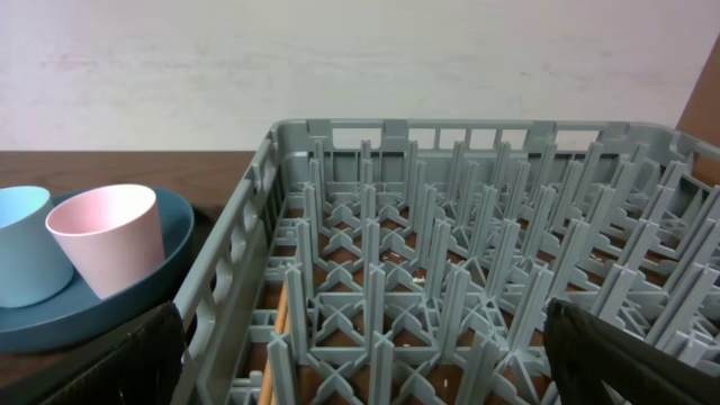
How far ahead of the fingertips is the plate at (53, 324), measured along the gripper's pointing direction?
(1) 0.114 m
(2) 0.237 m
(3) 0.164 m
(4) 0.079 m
(1)
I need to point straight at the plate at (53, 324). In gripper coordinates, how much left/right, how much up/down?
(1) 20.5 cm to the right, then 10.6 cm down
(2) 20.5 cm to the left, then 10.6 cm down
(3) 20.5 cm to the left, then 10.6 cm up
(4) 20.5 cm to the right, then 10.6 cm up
(2)
